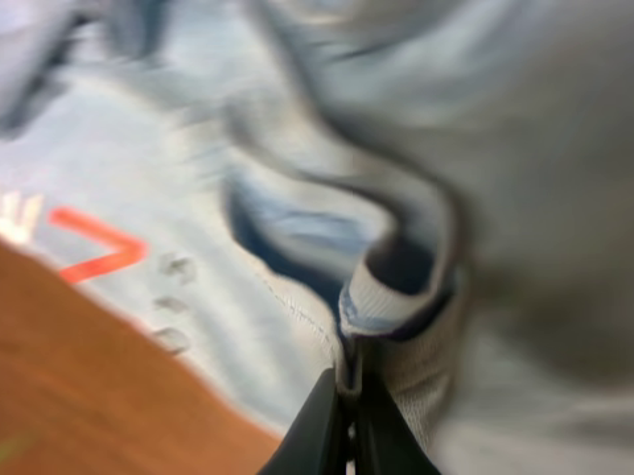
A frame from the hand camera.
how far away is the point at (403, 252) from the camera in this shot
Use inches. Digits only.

4.9

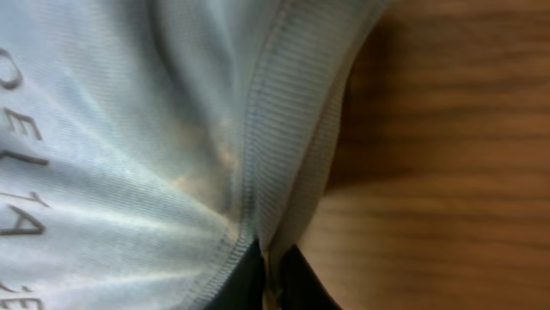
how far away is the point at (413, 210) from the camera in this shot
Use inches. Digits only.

4.1

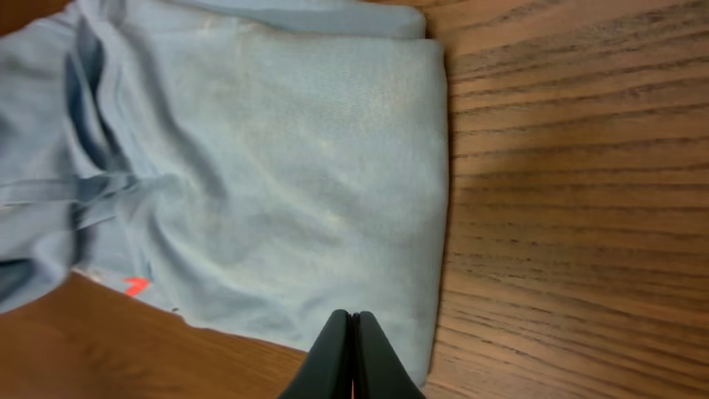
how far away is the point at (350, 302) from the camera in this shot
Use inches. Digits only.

7.7

